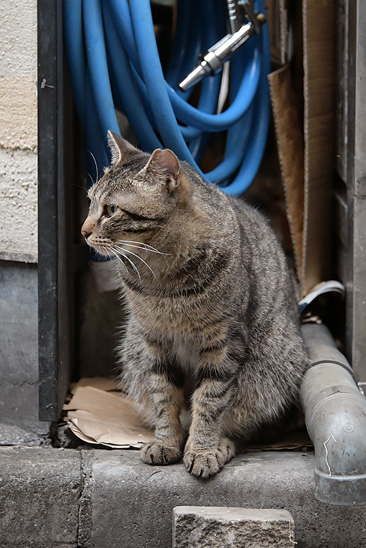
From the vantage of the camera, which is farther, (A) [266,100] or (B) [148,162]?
(A) [266,100]

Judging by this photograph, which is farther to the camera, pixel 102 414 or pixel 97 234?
pixel 102 414

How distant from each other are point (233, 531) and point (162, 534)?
43 cm

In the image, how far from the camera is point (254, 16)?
5590 mm

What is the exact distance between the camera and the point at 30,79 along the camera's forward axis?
4656 mm

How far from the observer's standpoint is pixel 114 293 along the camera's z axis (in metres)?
6.36

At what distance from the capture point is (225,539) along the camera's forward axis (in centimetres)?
394

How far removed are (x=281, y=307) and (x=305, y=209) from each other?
81 centimetres

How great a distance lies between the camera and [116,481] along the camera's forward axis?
4.30 m

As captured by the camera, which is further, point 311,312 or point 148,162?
point 311,312

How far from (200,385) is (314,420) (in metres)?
0.53

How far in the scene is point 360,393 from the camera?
14.6 ft

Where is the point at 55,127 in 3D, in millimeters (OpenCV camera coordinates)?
(-473, -546, 4637)

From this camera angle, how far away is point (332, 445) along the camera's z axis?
12.7 feet

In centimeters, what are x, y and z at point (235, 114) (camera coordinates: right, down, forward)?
(23, -70, 550)

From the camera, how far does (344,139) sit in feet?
17.8

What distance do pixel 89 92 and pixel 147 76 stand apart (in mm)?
418

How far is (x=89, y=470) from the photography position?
4.37 m

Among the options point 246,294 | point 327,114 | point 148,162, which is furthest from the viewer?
point 327,114

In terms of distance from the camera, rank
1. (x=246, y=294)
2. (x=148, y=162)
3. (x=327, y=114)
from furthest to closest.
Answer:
(x=327, y=114) > (x=246, y=294) > (x=148, y=162)

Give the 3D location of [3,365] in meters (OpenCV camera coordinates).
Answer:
(-0.71, 0.36, 4.93)

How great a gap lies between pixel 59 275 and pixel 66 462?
86cm

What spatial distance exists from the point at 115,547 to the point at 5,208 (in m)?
1.38
